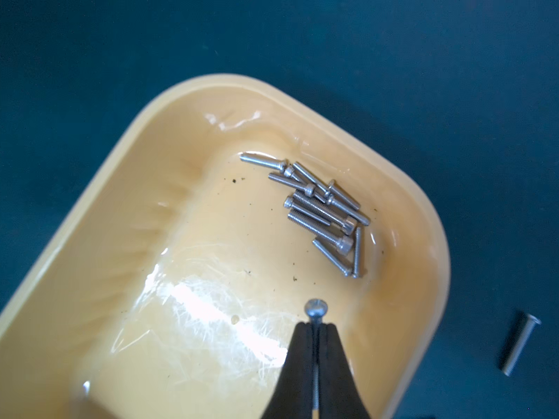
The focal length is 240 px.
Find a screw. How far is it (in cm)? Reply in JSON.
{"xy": [341, 242], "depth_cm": 17.1}
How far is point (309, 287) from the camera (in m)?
0.171
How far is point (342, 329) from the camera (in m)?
0.167
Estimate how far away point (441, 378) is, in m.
0.168
